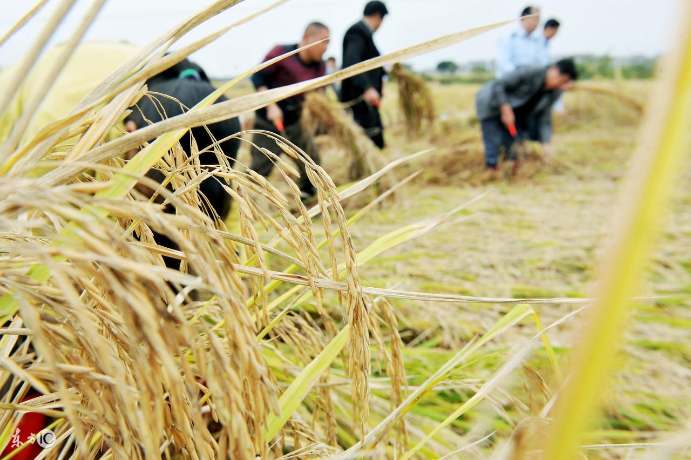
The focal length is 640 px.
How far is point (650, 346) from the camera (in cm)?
322.5
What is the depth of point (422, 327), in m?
3.27
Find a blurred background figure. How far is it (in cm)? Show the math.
Position in the image: (292, 105)
Edges: (270, 173), (310, 24)
Span in the image = √((310 − 270)² + (173 − 24)²) = 154 px
Actual span ≈ 118.2 cm
Depth = focal length × actual span ÷ span in the image = 640 × 118.2 ÷ 154 = 491.2 cm
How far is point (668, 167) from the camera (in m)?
1.57
